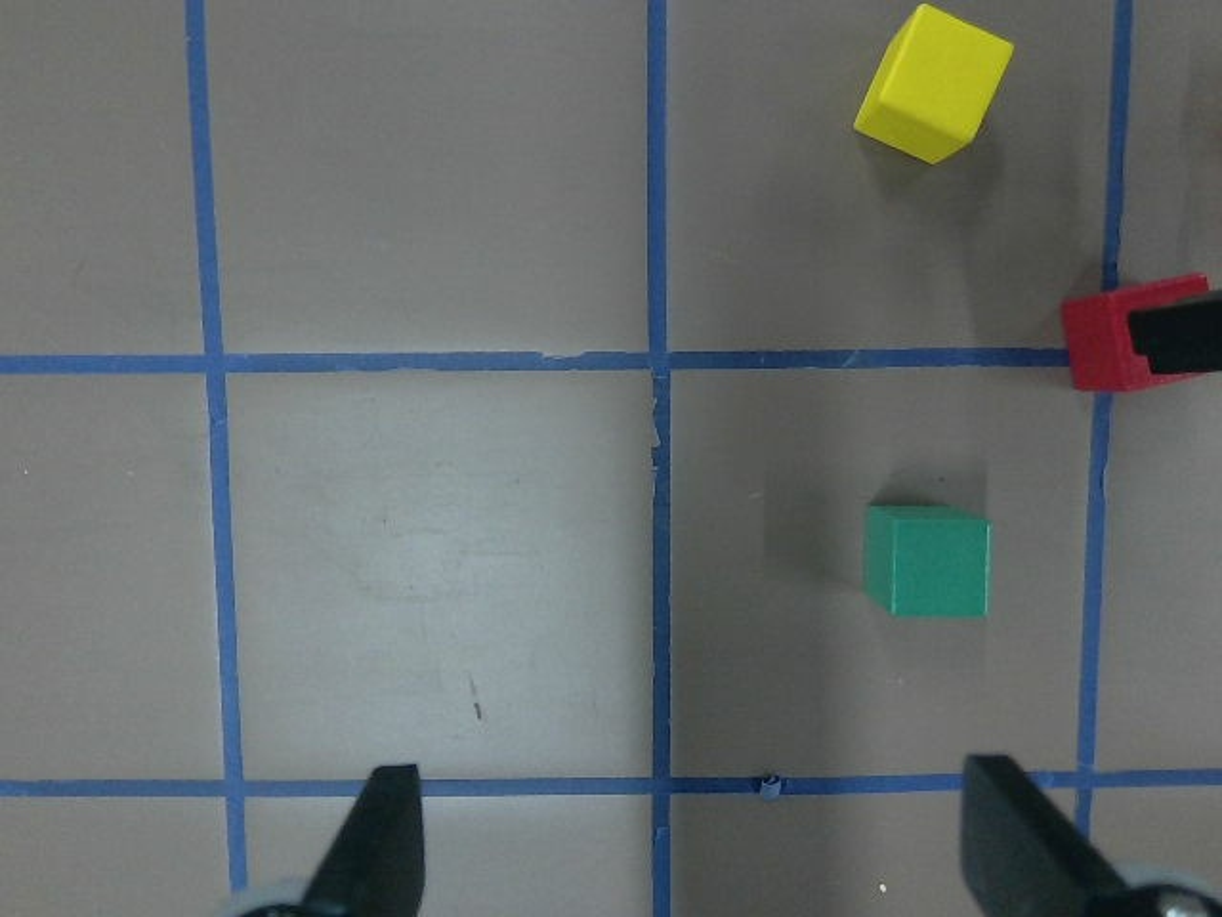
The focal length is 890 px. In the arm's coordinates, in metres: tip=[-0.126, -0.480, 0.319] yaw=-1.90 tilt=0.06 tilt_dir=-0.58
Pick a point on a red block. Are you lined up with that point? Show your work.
Red block: pixel (1104, 363)
Where the gripper would land: (635, 534)
Offset right in the image ≈ 0.238 m
Offset up in the image ≈ 0.087 m
Image right, in the arm's axes = (cos(yaw), sin(yaw)) = (cos(-1.90), sin(-1.90)) = (-0.323, -0.946)
Image up, in the arm's axes = (-sin(yaw), cos(yaw)) = (0.946, -0.323)
Move = offset right × image right + offset up × image up = 0.238 × (-0.323, -0.946) + 0.087 × (0.946, -0.323) = (0.005, -0.253) m
Goal = tip + move = (-0.126, -0.480) + (0.005, -0.253) = (-0.121, -0.733) m
Distance to move = √(0.005² + (-0.253)²) = 0.253 m
Lined up (within 0.02 m)? 0.253 ≥ 0.02, so no
